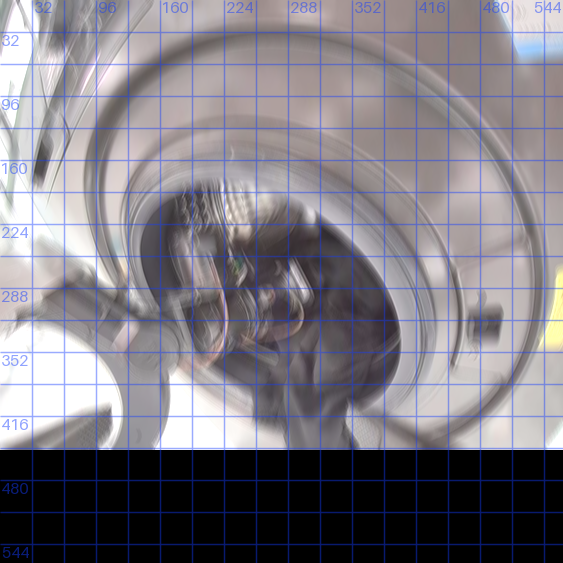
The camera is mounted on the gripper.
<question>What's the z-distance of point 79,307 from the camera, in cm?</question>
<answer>It's roughly 16.9 centimeters from the lens.</answer>
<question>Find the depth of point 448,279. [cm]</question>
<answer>Around 13.4 centimeters.</answer>
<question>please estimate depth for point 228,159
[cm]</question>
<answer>Around 15.6 centimeters.</answer>
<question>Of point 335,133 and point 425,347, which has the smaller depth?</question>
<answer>Closer: point 335,133</answer>
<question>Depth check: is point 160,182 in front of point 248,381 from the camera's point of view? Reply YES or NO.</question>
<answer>YES</answer>
